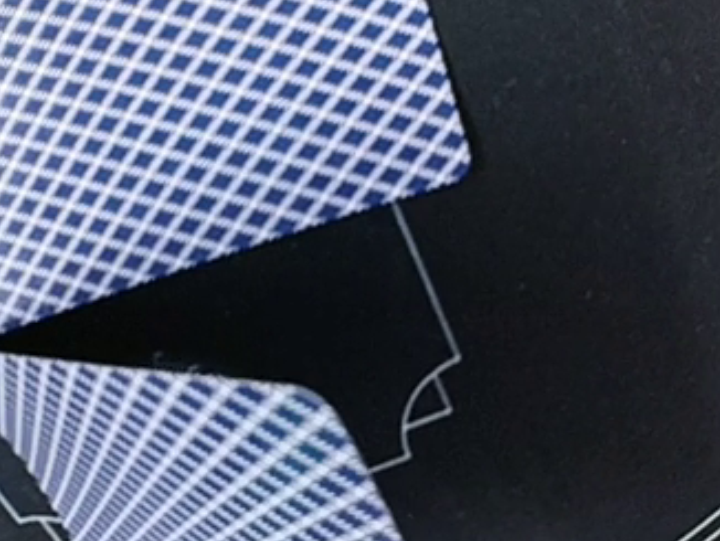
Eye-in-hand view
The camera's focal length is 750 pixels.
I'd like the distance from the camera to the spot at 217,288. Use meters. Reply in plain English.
The camera sees the spot at 217,288 at a depth of 0.108 m.
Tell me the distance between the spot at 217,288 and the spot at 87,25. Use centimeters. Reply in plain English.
The direct distance between the spot at 217,288 and the spot at 87,25 works out to 4.2 cm.
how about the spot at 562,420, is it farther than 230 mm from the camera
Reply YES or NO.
NO
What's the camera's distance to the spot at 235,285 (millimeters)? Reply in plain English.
The spot at 235,285 appears at a camera distance of 108 mm.
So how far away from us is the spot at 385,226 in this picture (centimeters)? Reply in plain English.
Along the camera's viewing axis, the spot at 385,226 is 10.6 cm out.
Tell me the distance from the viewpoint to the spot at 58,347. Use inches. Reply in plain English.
From where the picture was taken, the spot at 58,347 is about 4.4 in away.
